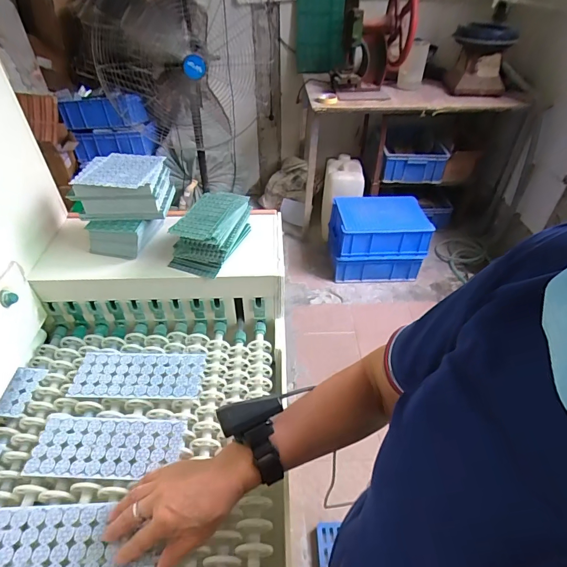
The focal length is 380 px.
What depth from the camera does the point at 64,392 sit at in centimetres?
58.0

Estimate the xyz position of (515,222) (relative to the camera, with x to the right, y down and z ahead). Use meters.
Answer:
(1.278, -0.337, 2.117)

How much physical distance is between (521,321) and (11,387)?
0.667 metres

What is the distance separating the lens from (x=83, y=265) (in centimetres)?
65.7

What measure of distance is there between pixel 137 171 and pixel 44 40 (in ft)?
7.527

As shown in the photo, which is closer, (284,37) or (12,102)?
(12,102)

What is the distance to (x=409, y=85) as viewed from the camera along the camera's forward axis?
1939mm

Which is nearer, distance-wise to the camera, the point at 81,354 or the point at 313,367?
the point at 81,354

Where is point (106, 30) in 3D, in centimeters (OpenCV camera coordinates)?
(-87.0, -124.8, 189.1)

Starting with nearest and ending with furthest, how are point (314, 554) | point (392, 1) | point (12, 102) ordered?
point (12, 102) → point (314, 554) → point (392, 1)

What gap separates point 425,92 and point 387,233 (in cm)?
69.0

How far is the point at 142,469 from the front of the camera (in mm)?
490

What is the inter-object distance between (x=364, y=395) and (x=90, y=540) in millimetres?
351

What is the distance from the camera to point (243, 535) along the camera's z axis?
0.452 m

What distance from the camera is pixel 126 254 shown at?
0.657 m

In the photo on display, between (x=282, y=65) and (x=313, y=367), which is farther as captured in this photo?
(x=282, y=65)

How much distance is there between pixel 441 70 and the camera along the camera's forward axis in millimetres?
1948

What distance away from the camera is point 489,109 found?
1957 millimetres

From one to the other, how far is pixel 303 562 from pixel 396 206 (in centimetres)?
164.5

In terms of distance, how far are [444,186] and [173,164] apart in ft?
5.400

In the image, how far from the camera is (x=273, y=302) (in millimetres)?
672

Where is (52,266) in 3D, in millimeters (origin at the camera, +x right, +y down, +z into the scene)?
(-386, -29, 643)

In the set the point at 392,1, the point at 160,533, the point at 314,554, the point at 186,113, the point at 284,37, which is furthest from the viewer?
the point at 186,113
